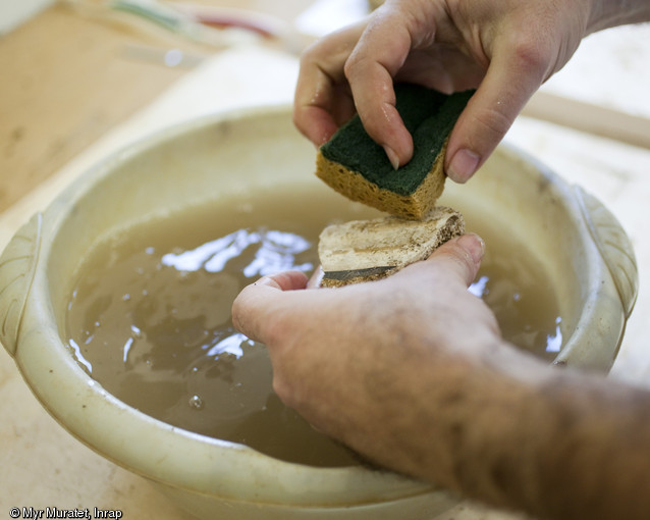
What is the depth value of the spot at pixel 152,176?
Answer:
20.1 inches
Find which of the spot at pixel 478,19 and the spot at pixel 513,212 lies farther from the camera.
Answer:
the spot at pixel 513,212
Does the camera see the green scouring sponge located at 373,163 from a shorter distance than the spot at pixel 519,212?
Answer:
yep
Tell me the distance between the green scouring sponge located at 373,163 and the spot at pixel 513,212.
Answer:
4.3 inches
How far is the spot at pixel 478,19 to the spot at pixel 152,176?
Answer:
7.7 inches
